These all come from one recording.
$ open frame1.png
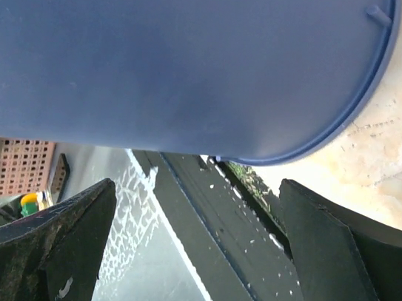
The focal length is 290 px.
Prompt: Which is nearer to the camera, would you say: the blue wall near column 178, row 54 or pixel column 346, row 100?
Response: the blue wall near column 178, row 54

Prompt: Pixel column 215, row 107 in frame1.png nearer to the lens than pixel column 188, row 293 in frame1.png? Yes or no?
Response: yes

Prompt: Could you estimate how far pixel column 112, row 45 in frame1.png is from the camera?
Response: about 11.4 centimeters

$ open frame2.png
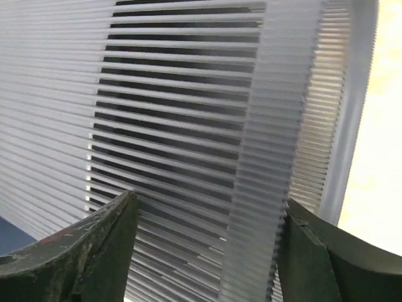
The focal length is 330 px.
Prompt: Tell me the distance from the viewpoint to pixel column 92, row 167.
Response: about 15.1 centimeters

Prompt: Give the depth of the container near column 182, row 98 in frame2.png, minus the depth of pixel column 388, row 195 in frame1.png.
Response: -7.3 centimeters

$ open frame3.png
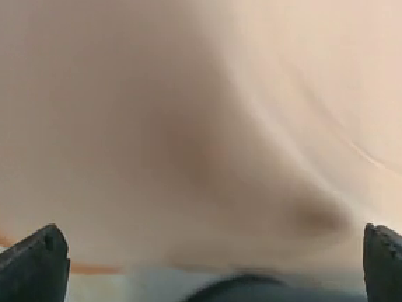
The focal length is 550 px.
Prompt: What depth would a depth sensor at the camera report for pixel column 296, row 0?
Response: about 14.8 centimeters

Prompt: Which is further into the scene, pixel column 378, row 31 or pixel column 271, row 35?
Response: pixel column 378, row 31

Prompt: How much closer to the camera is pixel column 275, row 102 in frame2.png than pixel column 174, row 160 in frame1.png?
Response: 28.7 centimeters

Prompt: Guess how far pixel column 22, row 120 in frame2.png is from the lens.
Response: about 18.1 centimeters

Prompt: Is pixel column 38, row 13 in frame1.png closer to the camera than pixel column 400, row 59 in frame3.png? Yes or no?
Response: yes

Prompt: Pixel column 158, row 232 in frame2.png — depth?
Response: about 13.1 centimeters

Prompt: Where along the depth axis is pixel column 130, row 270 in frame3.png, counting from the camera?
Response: about 38.2 centimeters

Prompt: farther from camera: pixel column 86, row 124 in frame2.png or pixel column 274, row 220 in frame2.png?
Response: pixel column 86, row 124 in frame2.png

